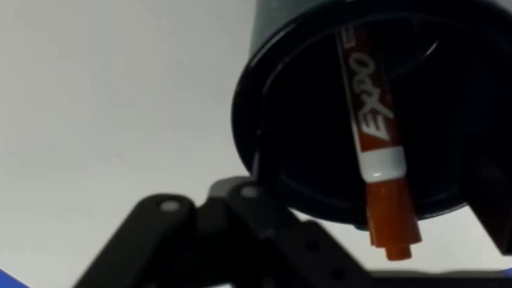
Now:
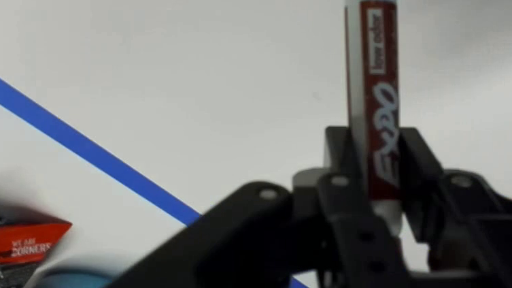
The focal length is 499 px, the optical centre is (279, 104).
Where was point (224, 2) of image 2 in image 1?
[12, 53]
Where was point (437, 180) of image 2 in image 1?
on the gripper
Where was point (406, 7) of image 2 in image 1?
[205, 80]
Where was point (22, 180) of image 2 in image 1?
out of view
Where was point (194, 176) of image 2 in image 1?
out of view
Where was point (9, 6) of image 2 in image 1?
out of view
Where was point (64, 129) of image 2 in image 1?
out of view
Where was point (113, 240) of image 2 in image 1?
out of view
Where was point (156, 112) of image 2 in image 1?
out of view
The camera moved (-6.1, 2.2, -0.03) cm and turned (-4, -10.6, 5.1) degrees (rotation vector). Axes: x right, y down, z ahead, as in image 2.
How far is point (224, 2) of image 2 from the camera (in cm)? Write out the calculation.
In image 1: (12, 53)
Lens distortion: small
Without the rotation = (12, 53) rotated by (4, 10.6, -5.1) degrees = (115, 41)
Parallax in x = 115 - 224 = -109 px
Pixels from centre = 115 - 279 = -164 px
Depth = (focal length × move right - pixels from centre × move ahead) / parallax = (499 × (-6.1) - (-164) × (-0.03)) / (-109) = (-3043.9 - 4.92) / (-109) = -3048.82 / (-109) = 28.0 cm
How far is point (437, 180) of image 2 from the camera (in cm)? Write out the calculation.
In image 1: it moves with the camera, so can't triangulate
Depth ≈ 12.8 cm
